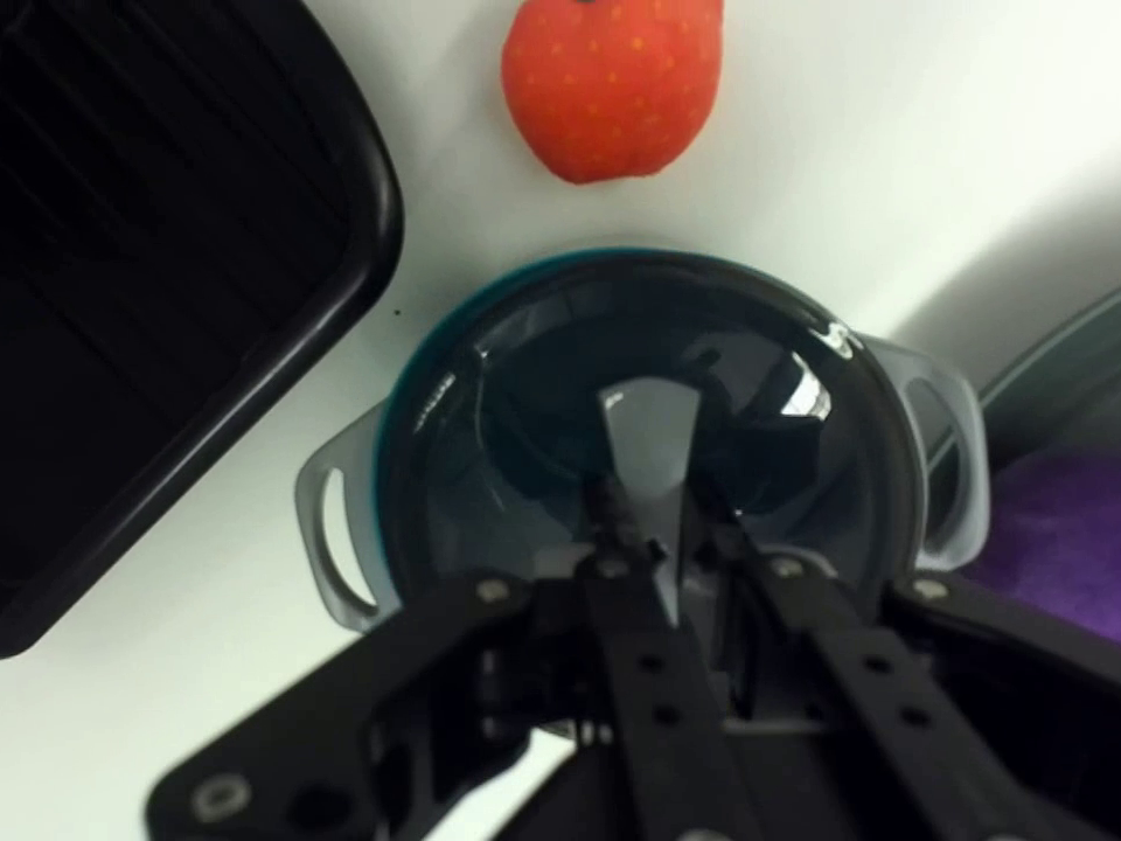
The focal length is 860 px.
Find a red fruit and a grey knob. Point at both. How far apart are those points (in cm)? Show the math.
Red fruit: pixel (612, 87), depth ≈ 19.2 cm
Grey knob: pixel (653, 425), depth ≈ 17.2 cm
Offset across the image ≈ 7.6 cm
Depth offset = 19.2 - 17.2 = 2.0 cm
Straight-line distance = √(offset across the image² + depth offset²) = √(7.6² + 2.0²) = 7.9 cm
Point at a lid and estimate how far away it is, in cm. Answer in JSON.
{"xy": [542, 352], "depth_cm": 17.9}
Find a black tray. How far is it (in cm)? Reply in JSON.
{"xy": [88, 352], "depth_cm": 28.1}
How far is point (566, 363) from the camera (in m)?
0.179
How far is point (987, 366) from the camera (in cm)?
24.3
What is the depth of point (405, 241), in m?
0.255
